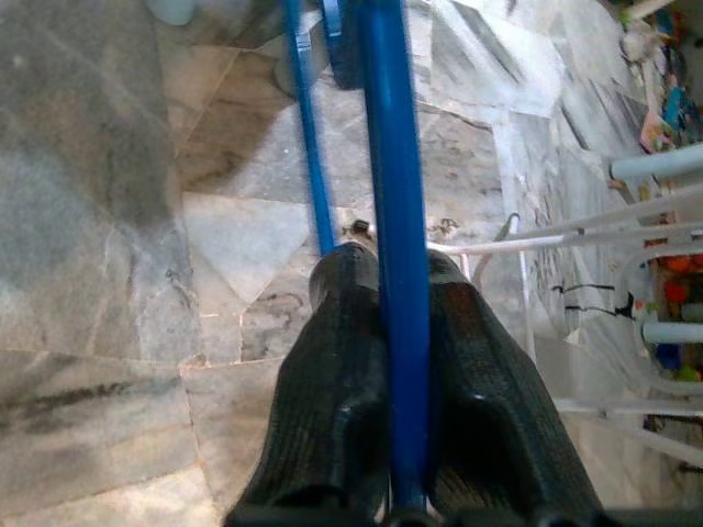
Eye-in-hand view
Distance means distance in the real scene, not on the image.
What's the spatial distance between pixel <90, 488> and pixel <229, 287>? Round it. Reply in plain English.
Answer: My estimate is 15 in.
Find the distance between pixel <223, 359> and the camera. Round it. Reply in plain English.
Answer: Depth: 31 in.
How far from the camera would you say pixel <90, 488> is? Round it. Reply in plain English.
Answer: It's 27 in away.
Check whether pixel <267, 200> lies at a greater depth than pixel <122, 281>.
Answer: Yes.
